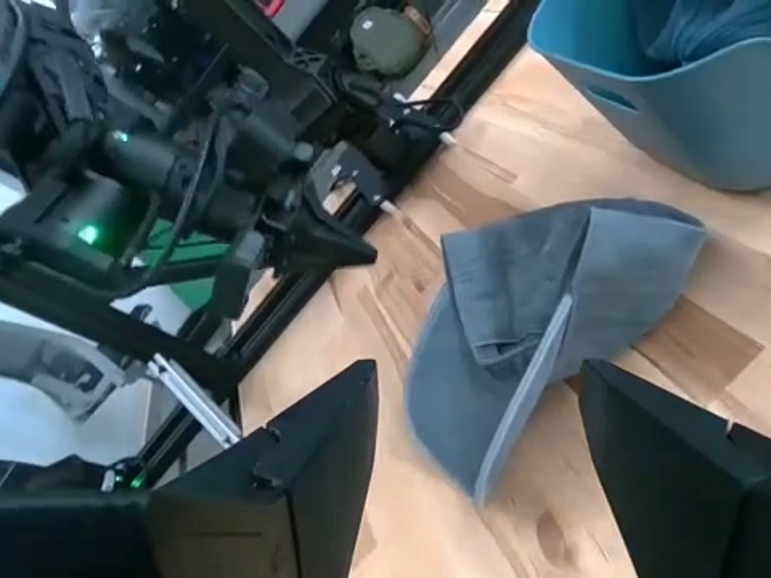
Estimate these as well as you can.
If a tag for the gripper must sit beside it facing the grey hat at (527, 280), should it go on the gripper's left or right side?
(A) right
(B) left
A
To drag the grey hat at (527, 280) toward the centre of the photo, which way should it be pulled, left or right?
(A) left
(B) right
A
